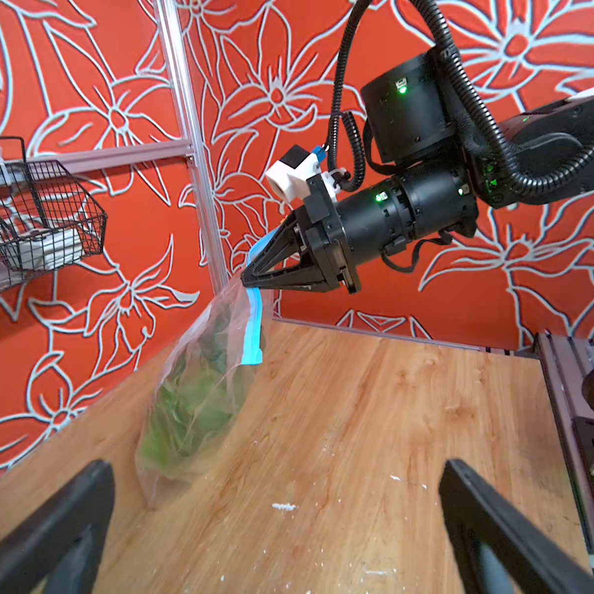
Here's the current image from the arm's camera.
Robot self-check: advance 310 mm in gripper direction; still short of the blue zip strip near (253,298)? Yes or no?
no

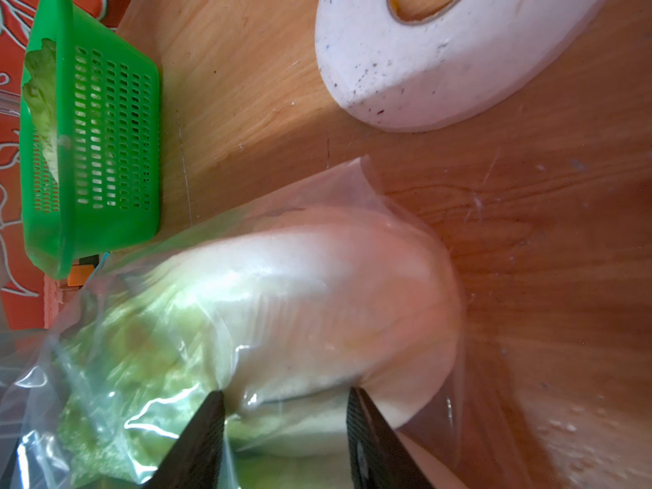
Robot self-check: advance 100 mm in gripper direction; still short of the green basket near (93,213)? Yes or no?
yes

